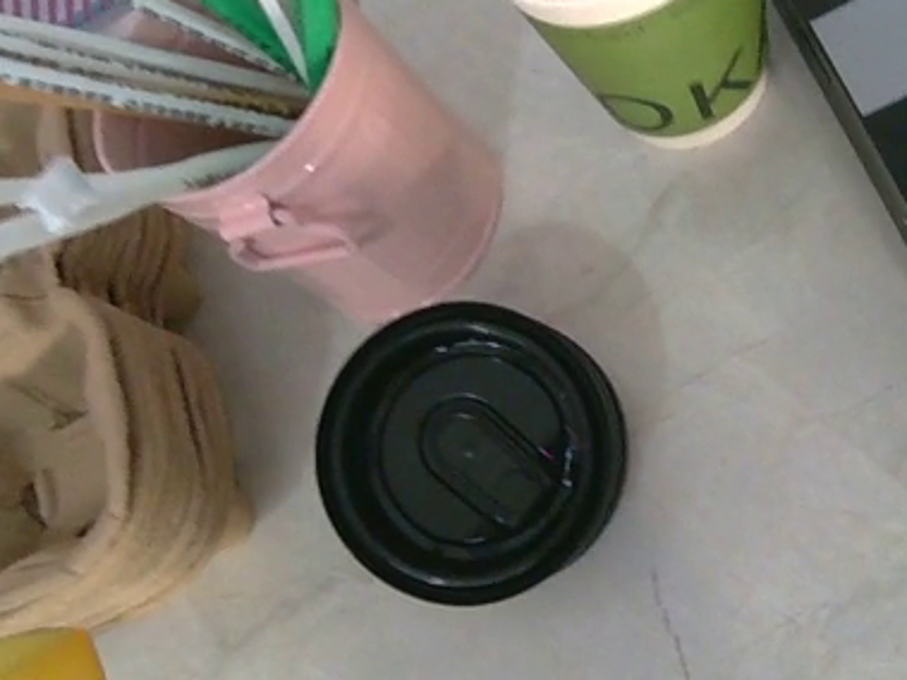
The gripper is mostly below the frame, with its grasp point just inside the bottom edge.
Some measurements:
How far in front of the end effector tip, along its axis, is the black lid located at (472, 448) in centimetres? No need to be exact. Reply in plain English. -> That'd be 18 cm.
